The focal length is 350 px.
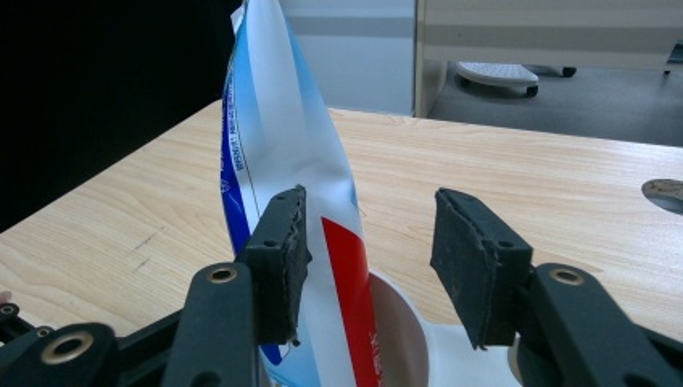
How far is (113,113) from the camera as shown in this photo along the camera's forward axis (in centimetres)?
128.3

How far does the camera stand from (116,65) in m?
1.233

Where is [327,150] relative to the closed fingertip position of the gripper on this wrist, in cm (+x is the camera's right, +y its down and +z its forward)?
(-1.3, -1.9, -1.0)

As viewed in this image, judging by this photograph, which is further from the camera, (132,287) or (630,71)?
(630,71)

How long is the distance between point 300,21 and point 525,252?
165.2 centimetres

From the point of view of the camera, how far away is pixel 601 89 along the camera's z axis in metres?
1.765

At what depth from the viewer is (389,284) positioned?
0.115 meters

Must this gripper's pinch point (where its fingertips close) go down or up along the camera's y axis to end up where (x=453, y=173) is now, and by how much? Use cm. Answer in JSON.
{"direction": "up", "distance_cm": 2.6}

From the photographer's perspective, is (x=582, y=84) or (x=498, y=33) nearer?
(x=498, y=33)

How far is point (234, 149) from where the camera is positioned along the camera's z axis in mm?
99

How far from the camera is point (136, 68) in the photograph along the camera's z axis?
1.299 m

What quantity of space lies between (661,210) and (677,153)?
0.095m

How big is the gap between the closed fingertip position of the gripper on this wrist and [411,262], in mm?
158

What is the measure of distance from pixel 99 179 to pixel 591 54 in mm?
1443

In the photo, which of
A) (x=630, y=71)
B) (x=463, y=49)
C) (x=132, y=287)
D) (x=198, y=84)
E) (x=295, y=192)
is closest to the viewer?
(x=295, y=192)

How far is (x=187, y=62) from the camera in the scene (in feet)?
4.849

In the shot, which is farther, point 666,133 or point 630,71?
point 630,71

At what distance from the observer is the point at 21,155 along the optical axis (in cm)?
106.6

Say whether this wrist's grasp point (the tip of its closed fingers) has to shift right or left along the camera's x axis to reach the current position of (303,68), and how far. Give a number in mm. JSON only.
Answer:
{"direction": "left", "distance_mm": 19}

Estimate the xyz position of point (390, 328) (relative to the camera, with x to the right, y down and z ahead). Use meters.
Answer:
(0.018, 0.049, 0.126)

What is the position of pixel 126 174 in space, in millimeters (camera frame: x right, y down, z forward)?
(-241, -20, 391)

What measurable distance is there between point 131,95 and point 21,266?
123.1 cm

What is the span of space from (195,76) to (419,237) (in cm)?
154.5

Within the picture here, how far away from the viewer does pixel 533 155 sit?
34.6 cm

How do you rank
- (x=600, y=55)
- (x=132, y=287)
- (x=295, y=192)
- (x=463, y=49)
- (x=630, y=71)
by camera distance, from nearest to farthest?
(x=295, y=192) → (x=132, y=287) → (x=600, y=55) → (x=463, y=49) → (x=630, y=71)

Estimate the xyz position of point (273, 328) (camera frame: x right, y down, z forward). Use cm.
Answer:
(-1.4, 2.8, 7.3)

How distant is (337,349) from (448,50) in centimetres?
146.8
